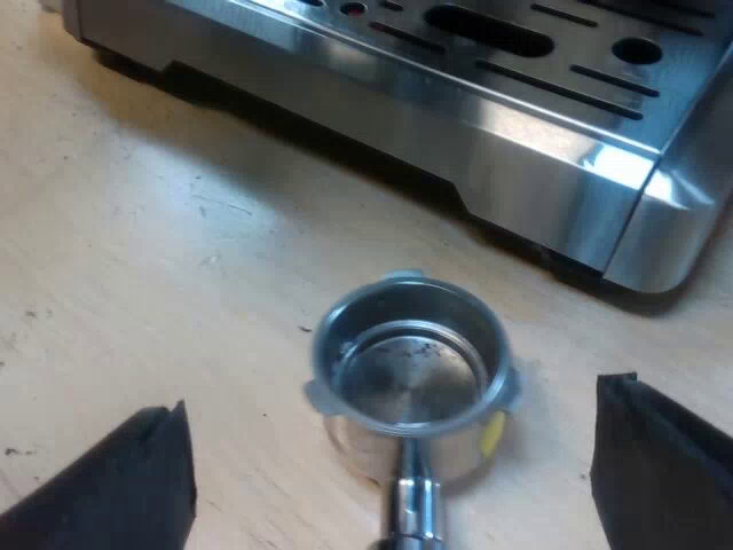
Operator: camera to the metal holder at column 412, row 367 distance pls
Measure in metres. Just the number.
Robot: 0.23
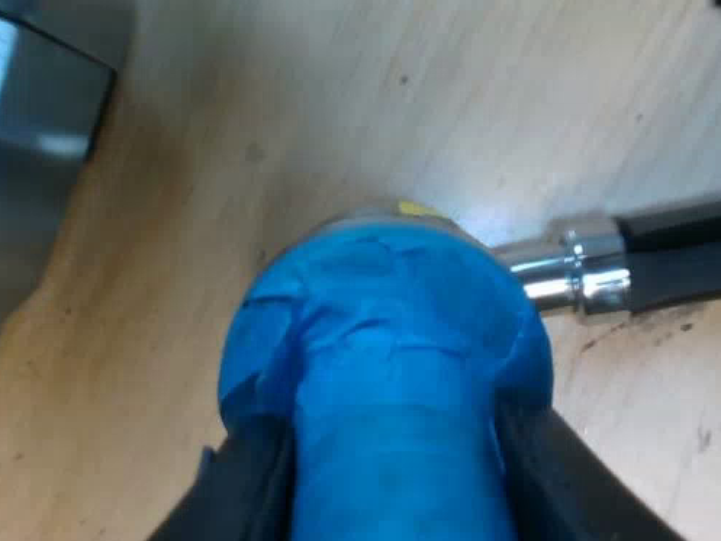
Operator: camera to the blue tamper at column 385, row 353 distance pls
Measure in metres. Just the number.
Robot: 0.11
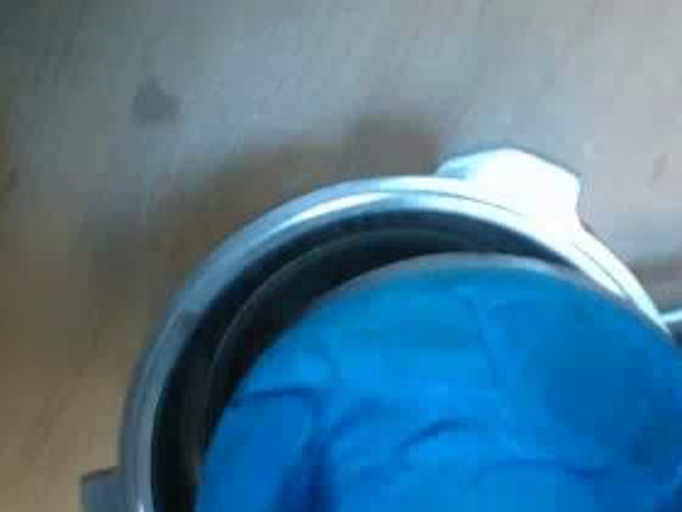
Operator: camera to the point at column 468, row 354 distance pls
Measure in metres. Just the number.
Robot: 0.12
